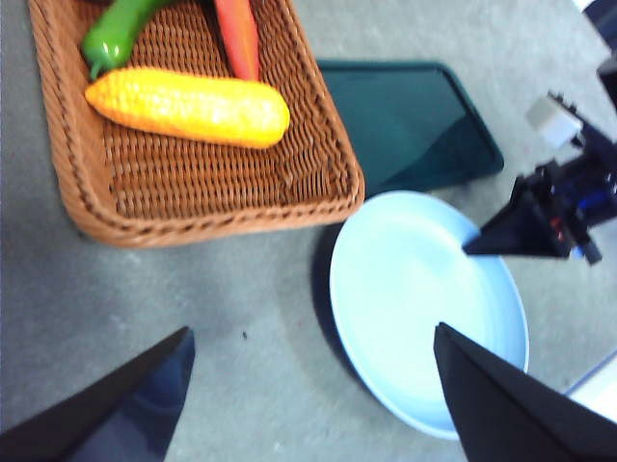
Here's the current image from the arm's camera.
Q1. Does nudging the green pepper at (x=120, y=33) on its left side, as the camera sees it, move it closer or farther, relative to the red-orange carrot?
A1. Closer.

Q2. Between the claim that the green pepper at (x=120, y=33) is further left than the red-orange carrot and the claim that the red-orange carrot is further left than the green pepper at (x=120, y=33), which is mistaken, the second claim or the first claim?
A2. The second claim.

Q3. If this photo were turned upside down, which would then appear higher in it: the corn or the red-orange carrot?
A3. The corn.

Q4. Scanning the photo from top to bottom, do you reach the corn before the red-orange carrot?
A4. No.

